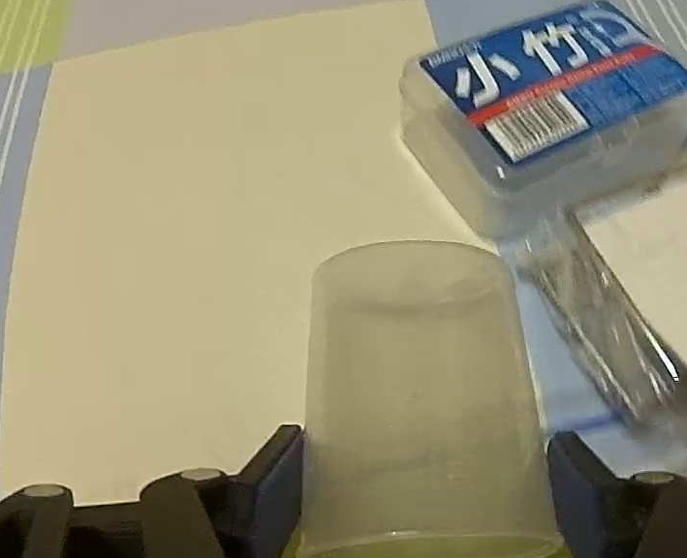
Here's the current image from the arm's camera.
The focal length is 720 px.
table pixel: (x=157, y=118)
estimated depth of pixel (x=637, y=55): 8.2 in
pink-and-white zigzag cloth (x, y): not in view
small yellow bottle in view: no
